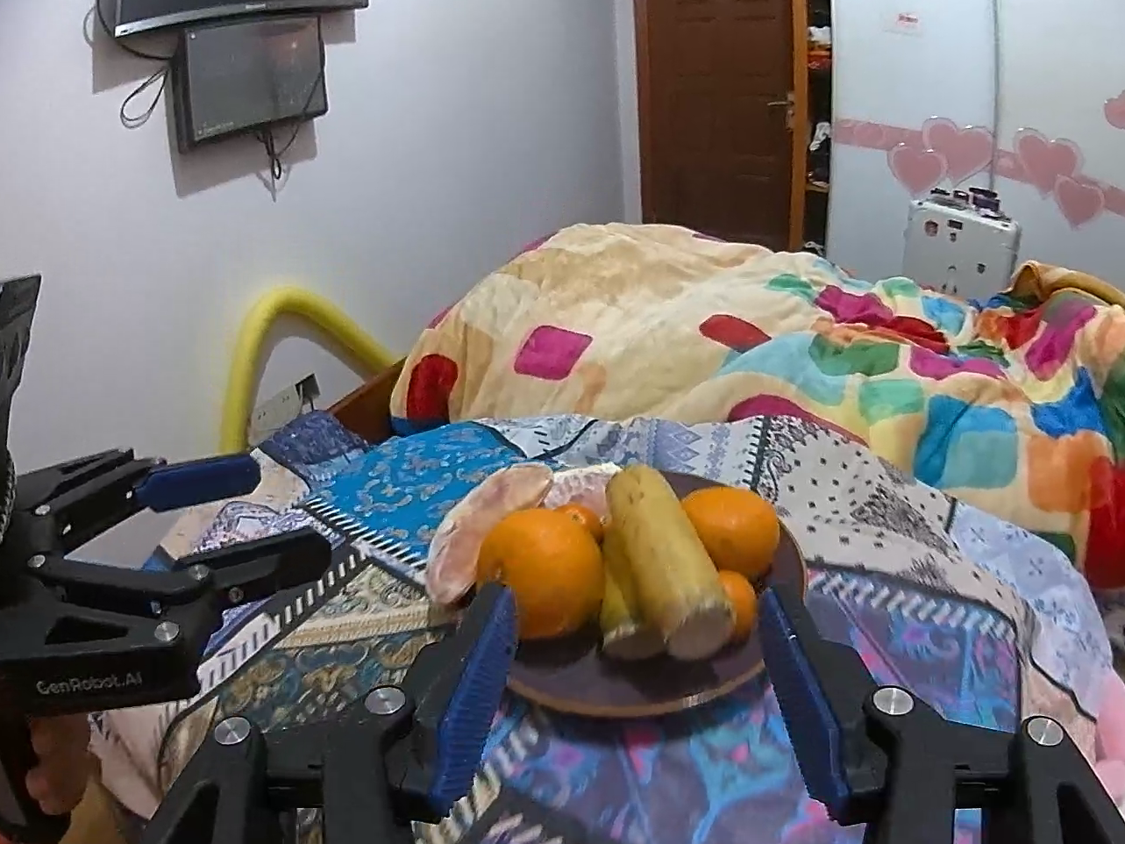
How wide is the long yellowish fruit at (681, 597), for grasping purposes? Reply in plain English.

Looks like 33 mm.

Give me the depth of the dark brown plate. Reply in plain English.

Around 247 mm.

